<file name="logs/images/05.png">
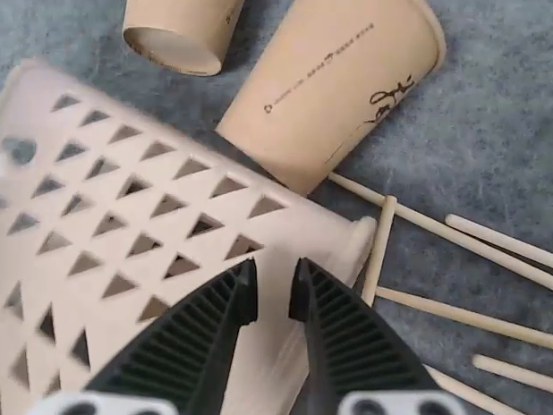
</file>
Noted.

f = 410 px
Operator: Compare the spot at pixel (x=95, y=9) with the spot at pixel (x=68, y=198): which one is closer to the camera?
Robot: The spot at pixel (x=68, y=198)
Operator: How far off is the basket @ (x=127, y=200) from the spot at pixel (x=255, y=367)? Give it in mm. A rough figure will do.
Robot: Roughly 87 mm
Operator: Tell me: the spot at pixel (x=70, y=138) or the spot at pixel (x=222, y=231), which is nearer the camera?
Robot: The spot at pixel (x=222, y=231)
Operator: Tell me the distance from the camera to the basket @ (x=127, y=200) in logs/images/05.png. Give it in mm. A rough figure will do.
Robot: Roughly 173 mm
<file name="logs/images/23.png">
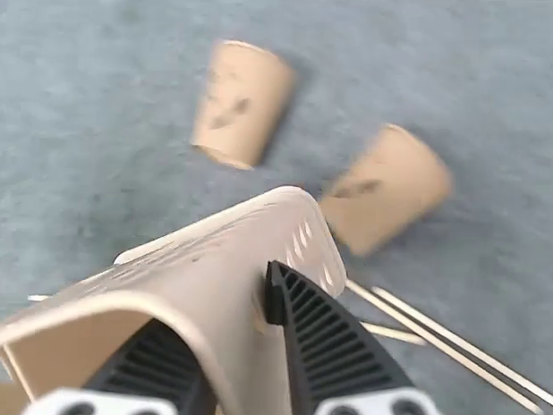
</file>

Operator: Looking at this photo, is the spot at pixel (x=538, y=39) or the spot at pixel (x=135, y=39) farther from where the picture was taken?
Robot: The spot at pixel (x=135, y=39)
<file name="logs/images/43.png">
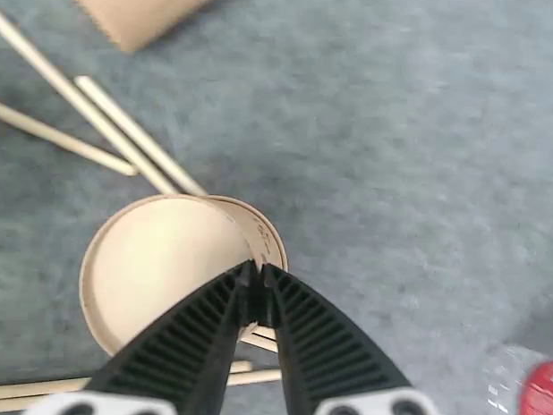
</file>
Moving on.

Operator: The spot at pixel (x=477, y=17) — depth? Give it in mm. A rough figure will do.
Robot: Roughly 295 mm
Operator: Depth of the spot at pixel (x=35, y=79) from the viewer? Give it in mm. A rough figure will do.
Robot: Roughly 192 mm
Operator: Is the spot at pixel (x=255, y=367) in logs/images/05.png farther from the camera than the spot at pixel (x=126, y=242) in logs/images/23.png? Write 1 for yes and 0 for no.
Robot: 0
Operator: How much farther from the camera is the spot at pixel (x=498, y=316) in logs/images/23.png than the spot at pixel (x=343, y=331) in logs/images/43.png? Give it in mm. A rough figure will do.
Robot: 215 mm
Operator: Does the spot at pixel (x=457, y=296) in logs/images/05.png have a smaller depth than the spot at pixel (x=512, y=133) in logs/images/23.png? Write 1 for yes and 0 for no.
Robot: 1
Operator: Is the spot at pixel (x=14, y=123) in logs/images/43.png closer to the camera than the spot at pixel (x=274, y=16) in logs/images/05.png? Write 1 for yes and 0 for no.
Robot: 1
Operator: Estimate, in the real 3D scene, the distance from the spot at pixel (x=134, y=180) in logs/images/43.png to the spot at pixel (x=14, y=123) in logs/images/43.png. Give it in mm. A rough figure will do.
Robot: Roughly 59 mm
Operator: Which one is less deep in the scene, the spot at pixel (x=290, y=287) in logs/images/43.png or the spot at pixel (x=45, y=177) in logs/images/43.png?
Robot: The spot at pixel (x=290, y=287) in logs/images/43.png
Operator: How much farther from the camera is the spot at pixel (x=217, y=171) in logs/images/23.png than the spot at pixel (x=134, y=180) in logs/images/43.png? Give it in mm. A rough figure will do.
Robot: 168 mm
